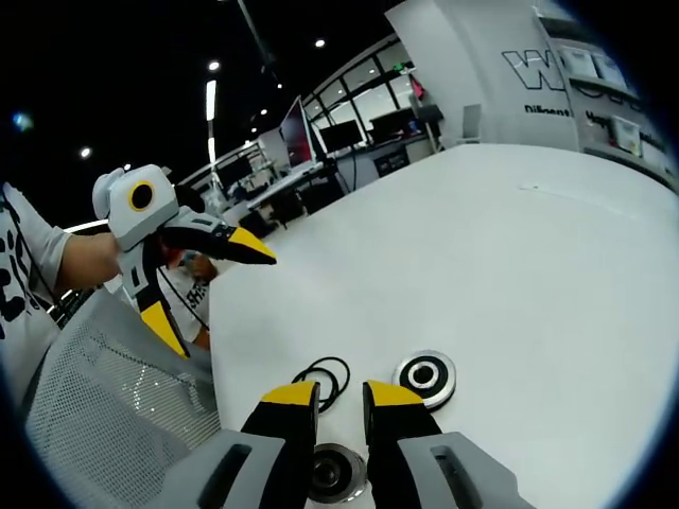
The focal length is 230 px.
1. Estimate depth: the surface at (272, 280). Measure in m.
0.359 m
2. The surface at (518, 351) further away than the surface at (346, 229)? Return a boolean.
false
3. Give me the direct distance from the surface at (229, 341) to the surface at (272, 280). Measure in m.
0.130 m
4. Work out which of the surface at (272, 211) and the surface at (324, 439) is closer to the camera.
the surface at (324, 439)
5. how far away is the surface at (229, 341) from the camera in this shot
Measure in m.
0.262 m
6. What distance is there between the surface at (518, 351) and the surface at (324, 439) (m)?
0.154 m
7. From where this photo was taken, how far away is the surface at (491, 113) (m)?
1.271 m
